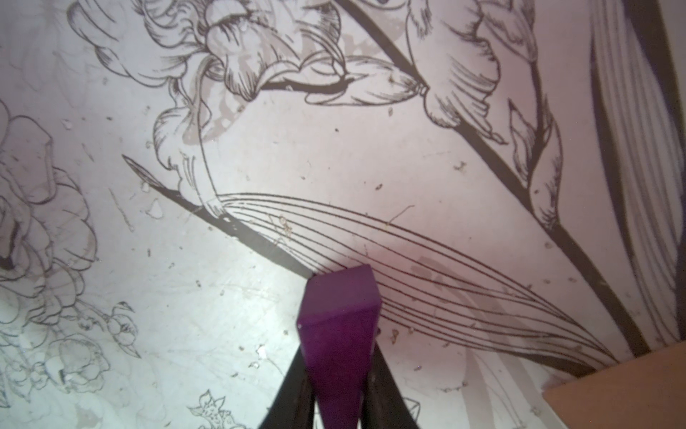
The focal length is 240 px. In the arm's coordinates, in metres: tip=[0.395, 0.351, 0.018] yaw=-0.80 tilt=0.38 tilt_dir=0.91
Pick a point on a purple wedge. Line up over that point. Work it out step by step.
Purple wedge: at (339, 320)
Where the gripper would land: (338, 347)
Error right in the image ≈ 0.001 m
Error up in the image ≈ 0.023 m
Image right, in the arm's axes = (cos(yaw), sin(yaw)) = (cos(-0.80), sin(-0.80)) = (0.697, -0.717)
Image up, in the arm's axes = (-sin(yaw), cos(yaw)) = (0.717, 0.697)
Move = error right * image right + error up * image up = 0.001 * (0.697, -0.717) + 0.023 * (0.717, 0.697) = (0.017, 0.015) m
Target = tip + move = (0.395, 0.351) + (0.017, 0.015) = (0.412, 0.366) m
Distance to move = sqrt(0.017^2 + 0.015^2) = 0.023 m
Lined up before the move (within 0.02 m)? 0.023 >= 0.02, so no
